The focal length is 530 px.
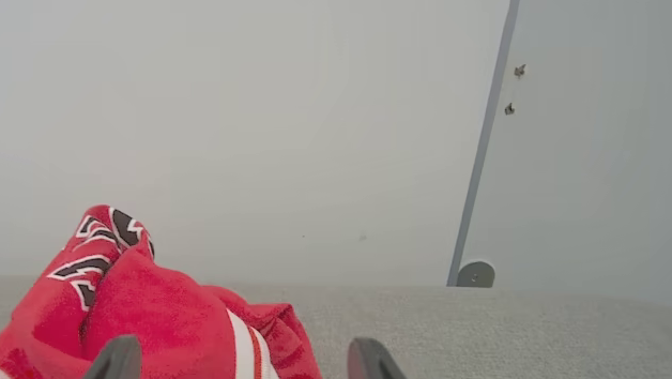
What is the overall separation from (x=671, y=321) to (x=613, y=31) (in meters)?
0.31

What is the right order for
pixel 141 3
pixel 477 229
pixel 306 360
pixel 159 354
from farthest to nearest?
pixel 477 229 → pixel 141 3 → pixel 306 360 → pixel 159 354

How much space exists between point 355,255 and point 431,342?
0.27 metres

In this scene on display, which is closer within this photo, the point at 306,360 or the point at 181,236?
the point at 306,360

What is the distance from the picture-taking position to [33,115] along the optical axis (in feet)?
1.70

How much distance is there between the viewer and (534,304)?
0.40 m

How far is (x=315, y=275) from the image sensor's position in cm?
60.2

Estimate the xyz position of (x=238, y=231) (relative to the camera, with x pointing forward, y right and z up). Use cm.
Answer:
(57.7, -10.6, -4.4)

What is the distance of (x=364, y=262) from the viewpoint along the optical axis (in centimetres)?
60.4

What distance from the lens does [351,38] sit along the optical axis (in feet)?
1.74

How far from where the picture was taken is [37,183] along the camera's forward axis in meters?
0.54

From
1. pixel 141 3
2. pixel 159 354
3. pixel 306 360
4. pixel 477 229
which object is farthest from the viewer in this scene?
pixel 477 229

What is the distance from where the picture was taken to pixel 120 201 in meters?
0.55

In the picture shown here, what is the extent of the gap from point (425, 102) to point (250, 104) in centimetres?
16.7

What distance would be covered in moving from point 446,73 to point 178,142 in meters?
0.27

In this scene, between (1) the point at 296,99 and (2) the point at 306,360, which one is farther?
(1) the point at 296,99

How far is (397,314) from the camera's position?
0.37m

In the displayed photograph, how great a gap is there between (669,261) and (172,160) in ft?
1.93

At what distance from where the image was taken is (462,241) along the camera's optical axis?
0.61 meters

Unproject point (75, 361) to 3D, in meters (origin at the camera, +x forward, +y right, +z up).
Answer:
(0.163, -0.089, -0.057)

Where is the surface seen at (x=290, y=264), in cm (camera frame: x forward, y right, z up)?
(59.4, -5.0, -8.3)

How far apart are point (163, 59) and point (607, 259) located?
1.803 ft

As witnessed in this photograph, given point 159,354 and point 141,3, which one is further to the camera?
point 141,3
